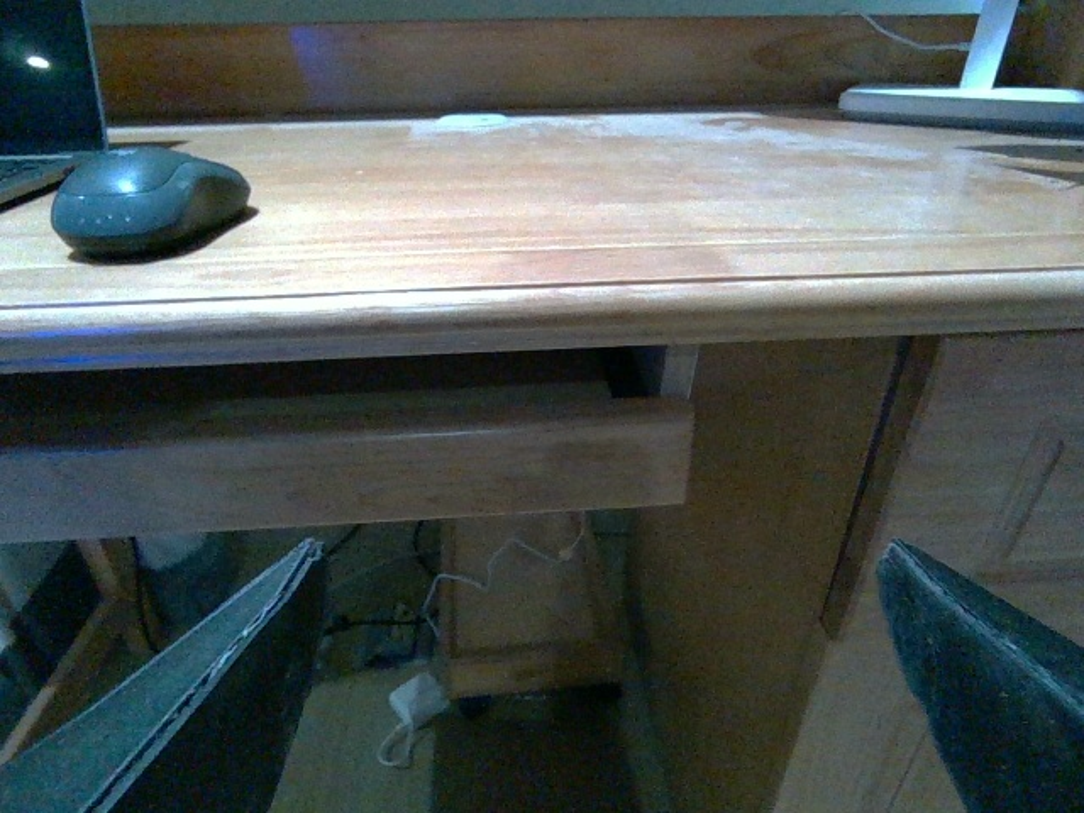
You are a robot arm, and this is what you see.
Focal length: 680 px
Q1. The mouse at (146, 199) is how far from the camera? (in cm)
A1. 27.5

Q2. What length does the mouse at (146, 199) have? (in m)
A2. 0.085

